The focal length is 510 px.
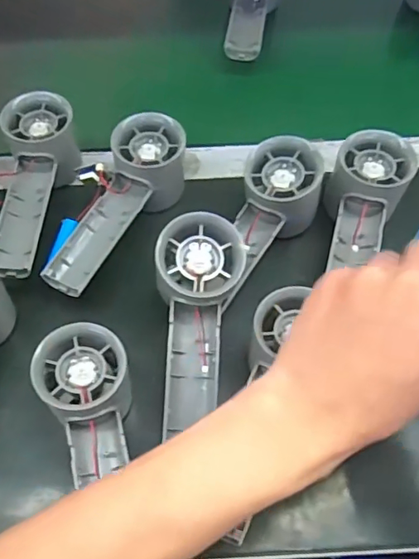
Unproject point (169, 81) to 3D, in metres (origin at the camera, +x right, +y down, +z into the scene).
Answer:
(-0.047, -0.224, 0.612)

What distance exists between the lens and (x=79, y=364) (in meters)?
0.317

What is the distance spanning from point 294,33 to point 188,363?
17.78 inches

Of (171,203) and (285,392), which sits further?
(171,203)

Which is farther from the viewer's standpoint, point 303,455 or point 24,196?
point 24,196

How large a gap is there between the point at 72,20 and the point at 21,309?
1.281 ft

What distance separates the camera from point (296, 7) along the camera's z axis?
24.09 inches

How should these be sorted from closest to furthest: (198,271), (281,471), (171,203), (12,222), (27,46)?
(281,471) < (198,271) < (12,222) < (171,203) < (27,46)

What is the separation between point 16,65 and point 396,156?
0.401m

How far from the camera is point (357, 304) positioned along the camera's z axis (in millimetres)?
235

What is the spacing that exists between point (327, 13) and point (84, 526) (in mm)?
606

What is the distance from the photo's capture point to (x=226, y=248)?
346 millimetres

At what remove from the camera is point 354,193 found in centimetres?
40.7

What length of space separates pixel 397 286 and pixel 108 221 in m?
0.242

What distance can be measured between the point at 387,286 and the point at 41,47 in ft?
1.689

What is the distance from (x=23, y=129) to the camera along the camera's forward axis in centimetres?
42.2

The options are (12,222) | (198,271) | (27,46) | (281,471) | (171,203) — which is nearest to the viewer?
(281,471)

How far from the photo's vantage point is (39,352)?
0.308 metres

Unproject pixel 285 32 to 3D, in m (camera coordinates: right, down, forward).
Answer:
(0.085, -0.279, 0.625)

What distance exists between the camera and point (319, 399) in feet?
0.759

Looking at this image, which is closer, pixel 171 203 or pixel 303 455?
pixel 303 455

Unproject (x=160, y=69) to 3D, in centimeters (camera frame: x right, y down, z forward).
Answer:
(-5.7, -23.8, 61.2)

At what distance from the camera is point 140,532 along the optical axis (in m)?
0.206
